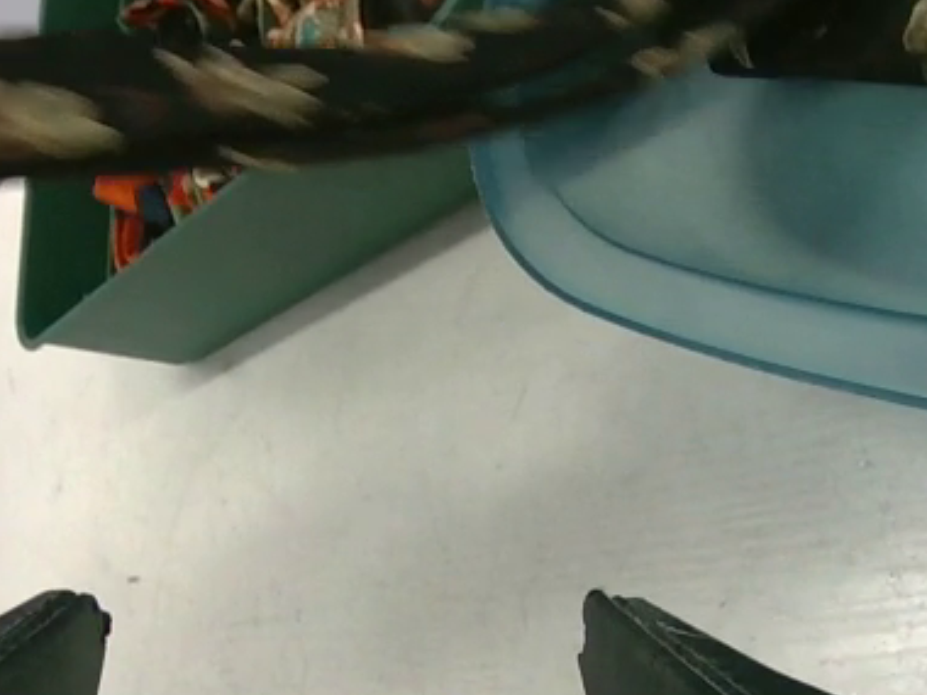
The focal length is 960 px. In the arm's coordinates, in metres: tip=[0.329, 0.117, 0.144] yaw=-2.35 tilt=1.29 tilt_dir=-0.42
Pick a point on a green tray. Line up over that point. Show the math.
Green tray: at (276, 237)
Spot straight below the gripper: (770, 625)
Offset right in the image ≈ -0.153 m
Offset up in the image ≈ 0.151 m
Image right, in the arm's axes = (cos(yaw), sin(yaw)) = (cos(-2.35), sin(-2.35)) = (-0.703, -0.711)
Image up, in the arm's axes = (-sin(yaw), cos(yaw)) = (0.711, -0.703)
Move = offset right × image right + offset up × image up = -0.153 × (-0.703, -0.711) + 0.151 × (0.711, -0.703) = (0.215, 0.003) m
New position = tip + move = (0.329, 0.117) + (0.215, 0.003) = (0.544, 0.120) m
Distance to move = √(0.215² + 0.003²) = 0.215 m
Lined up before moving (within 0.02 m)? 0.215 ≥ 0.02, so no
